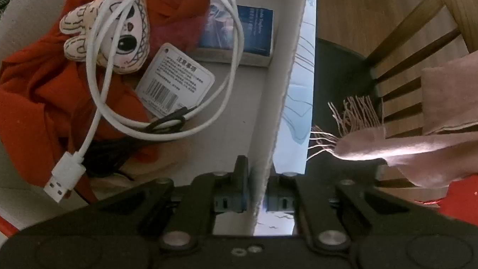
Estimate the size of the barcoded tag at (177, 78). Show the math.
True size ≈ 4.1 cm
Edges: (153, 114), (191, 59)
Apparent size = sqrt((191 - 153)^2 + (114 - 59)^2) = 67 px
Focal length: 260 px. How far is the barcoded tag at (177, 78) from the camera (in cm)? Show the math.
Depth = focal length * true size / apparent size = 260 * 4.1 / 67 = 15.9 cm
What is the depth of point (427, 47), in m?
0.450
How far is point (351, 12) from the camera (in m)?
1.193
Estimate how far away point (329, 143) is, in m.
0.528
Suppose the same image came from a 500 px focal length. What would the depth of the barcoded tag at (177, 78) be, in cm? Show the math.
Depth = focal length * true size / apparent size = 500 * 4.1 / 67 = 30.6 cm
